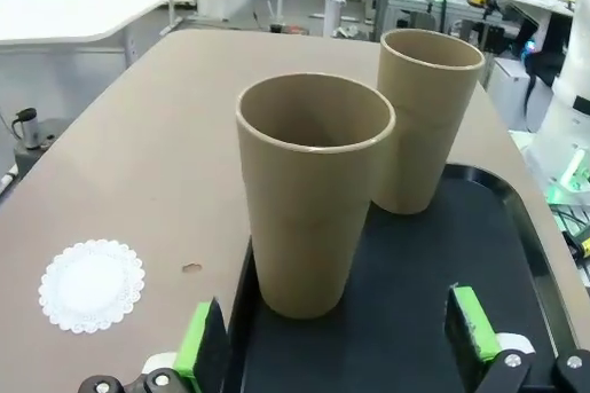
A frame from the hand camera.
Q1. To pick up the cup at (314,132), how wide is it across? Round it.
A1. 7 cm wide.

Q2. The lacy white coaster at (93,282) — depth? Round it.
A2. Somewhere near 28 cm.

